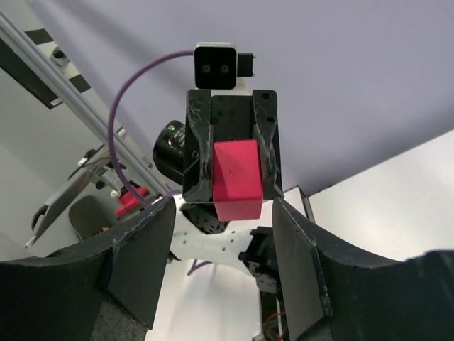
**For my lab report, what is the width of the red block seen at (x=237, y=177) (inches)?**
Approximately 1.1 inches.

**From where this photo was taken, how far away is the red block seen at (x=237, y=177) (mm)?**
Approximately 171 millimeters.

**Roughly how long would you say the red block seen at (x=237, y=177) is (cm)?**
Around 5.3 centimeters long.

